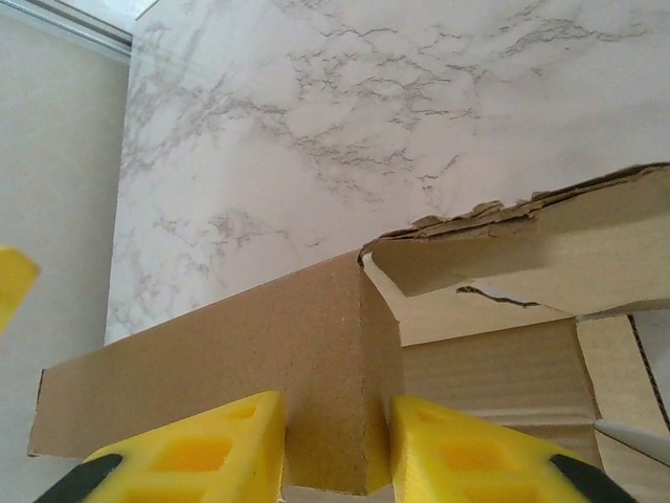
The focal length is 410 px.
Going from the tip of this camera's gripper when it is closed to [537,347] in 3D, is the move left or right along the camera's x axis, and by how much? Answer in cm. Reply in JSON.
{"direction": "right", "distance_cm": 10.3}

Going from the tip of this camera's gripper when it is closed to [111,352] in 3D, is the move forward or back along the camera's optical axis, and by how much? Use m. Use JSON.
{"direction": "forward", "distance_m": 0.088}

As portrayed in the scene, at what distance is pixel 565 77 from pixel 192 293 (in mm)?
392

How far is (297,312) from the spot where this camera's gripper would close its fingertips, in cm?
2.6

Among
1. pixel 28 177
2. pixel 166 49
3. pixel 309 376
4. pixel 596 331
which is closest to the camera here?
pixel 309 376

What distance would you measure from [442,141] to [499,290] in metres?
0.145

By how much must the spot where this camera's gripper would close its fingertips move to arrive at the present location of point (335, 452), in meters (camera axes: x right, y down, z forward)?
(0.000, 0.004, -0.009)

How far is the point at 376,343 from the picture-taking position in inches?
3.81

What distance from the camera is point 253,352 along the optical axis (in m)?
0.112

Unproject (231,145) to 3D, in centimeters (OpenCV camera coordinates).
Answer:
(-10.6, -11.3, 42.4)

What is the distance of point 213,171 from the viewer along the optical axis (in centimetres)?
44.4

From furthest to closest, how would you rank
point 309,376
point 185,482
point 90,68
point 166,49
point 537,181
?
point 90,68
point 166,49
point 537,181
point 309,376
point 185,482

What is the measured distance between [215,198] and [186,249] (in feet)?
0.247

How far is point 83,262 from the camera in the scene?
665mm

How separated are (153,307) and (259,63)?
31.8 cm

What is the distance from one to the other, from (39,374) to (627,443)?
0.733m

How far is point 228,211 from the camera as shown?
41.6 cm

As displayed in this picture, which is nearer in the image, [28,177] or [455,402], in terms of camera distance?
[455,402]

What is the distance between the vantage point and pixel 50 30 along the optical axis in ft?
2.065

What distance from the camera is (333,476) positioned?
0.083m

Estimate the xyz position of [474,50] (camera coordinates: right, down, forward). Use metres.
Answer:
(0.085, -0.124, 0.248)

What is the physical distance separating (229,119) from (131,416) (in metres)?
0.346

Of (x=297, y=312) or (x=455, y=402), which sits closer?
(x=297, y=312)

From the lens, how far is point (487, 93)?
240mm

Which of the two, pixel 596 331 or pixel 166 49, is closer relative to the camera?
pixel 596 331

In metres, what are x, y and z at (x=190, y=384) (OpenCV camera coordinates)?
(-0.046, 0.041, 0.130)

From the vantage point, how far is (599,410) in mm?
189
